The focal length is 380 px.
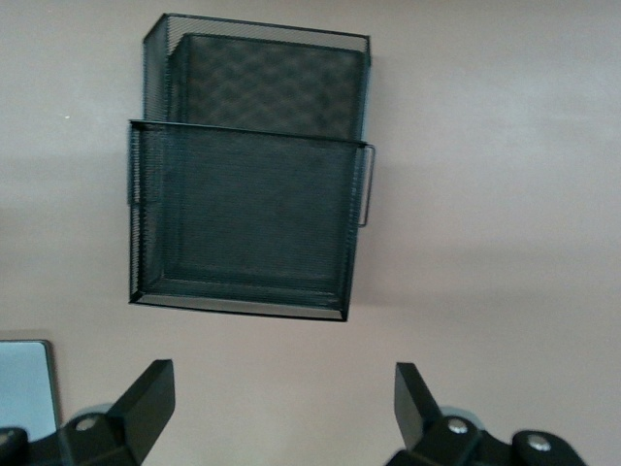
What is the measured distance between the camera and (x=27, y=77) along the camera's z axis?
51.3 centimetres

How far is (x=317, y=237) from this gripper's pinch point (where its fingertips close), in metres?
0.392

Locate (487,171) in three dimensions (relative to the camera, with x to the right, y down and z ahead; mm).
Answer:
(255, -92, 546)

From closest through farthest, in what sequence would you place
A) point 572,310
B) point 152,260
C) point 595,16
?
point 152,260
point 595,16
point 572,310

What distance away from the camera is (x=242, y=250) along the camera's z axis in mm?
552

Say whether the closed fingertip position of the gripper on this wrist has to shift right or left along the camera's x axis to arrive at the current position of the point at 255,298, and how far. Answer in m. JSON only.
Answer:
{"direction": "left", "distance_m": 0.058}

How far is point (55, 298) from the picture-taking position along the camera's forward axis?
568 millimetres

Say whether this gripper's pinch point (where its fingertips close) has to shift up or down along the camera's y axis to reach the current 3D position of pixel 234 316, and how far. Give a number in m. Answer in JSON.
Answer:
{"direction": "down", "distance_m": 0.067}

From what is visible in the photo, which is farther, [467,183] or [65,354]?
[65,354]

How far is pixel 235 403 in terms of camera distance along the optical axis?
1.984 ft

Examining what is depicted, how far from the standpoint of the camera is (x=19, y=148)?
528 millimetres

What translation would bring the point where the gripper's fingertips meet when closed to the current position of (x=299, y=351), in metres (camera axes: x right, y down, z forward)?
(-0.011, 0.125, 0.427)

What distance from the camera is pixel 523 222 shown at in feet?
1.838

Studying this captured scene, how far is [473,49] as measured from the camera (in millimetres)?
517

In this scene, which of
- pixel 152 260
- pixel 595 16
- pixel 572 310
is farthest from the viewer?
pixel 572 310

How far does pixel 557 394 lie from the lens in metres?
0.609

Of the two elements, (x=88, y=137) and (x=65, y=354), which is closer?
(x=88, y=137)

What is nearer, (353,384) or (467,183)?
(467,183)

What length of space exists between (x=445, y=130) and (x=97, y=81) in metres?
0.493

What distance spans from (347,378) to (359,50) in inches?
19.27

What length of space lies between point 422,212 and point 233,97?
31.7 centimetres

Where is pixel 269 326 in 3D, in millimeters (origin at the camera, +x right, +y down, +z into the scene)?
(-68, 143, 582)

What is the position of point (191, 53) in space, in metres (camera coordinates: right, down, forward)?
(-0.166, -0.247, 0.510)

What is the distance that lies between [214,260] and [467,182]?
0.388 m

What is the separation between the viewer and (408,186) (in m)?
0.549

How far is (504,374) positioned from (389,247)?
0.939 ft

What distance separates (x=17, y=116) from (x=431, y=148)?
0.585m
